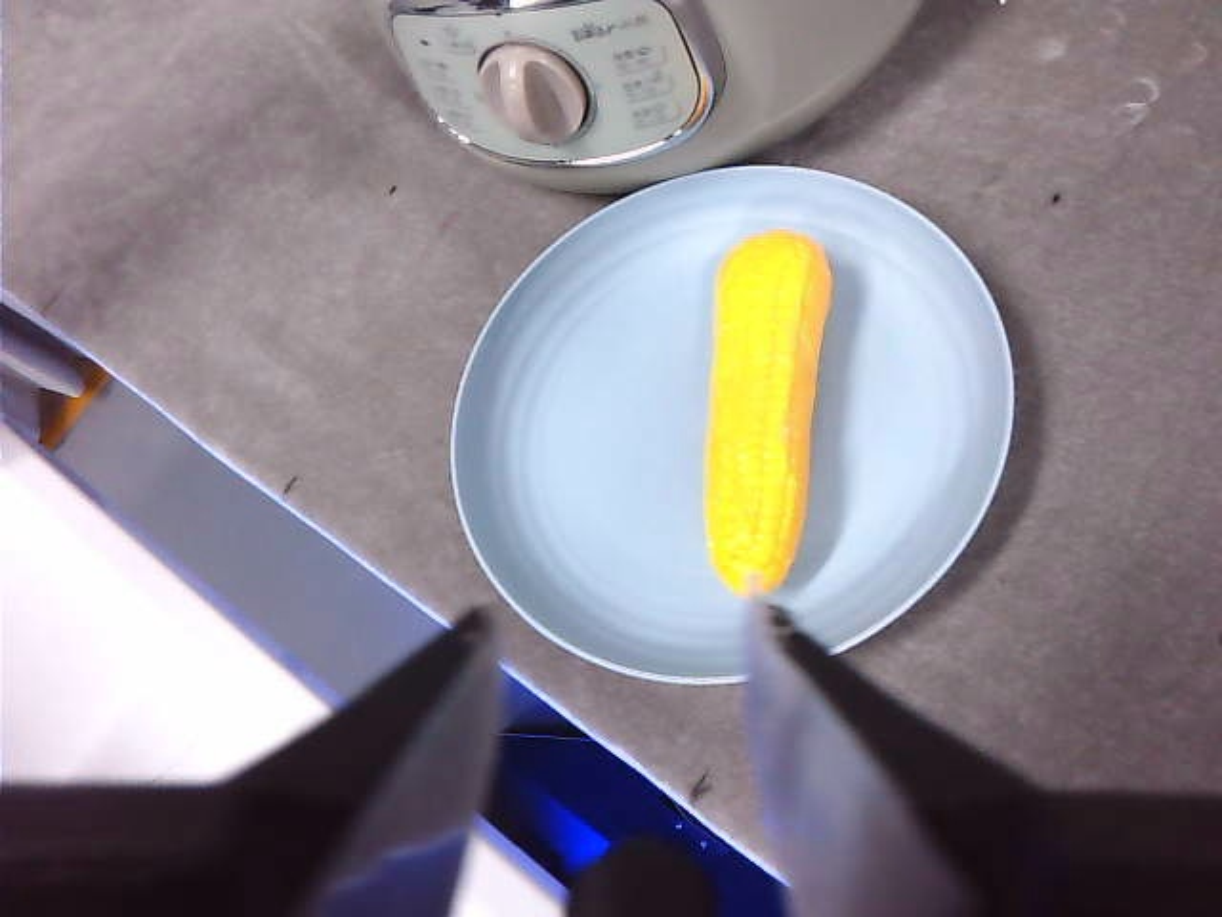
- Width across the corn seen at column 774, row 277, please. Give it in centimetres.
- 3.5 centimetres.
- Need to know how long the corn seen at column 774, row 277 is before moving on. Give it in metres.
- 0.129 metres.
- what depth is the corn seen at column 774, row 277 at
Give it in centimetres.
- 29.9 centimetres.
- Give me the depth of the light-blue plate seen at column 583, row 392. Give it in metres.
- 0.348 metres.
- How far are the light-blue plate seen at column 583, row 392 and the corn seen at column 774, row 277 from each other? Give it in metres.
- 0.092 metres.
